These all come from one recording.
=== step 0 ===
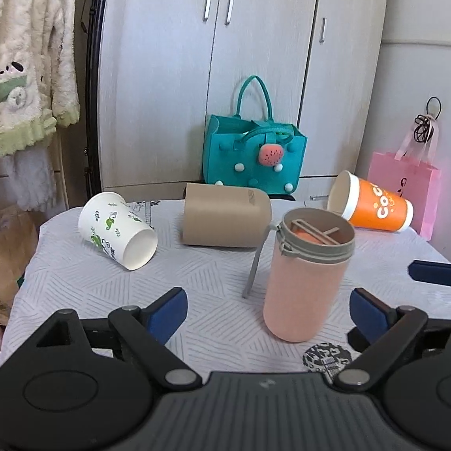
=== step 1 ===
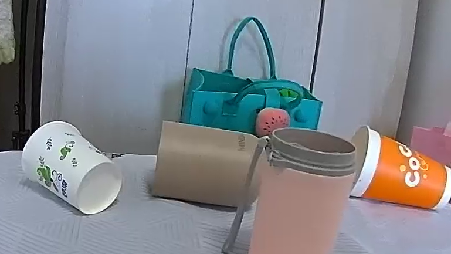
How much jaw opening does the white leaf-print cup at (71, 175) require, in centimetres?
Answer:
~5.6 cm
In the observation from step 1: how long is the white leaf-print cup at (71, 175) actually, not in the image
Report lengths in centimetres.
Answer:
~10.0 cm
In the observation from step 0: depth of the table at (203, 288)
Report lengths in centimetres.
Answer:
~29.6 cm
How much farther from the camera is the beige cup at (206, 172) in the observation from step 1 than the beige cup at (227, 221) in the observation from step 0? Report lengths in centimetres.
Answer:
7.2 cm
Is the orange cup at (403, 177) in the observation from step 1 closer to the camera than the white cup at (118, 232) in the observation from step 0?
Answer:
no
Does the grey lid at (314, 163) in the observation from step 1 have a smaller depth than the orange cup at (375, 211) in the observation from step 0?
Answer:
yes
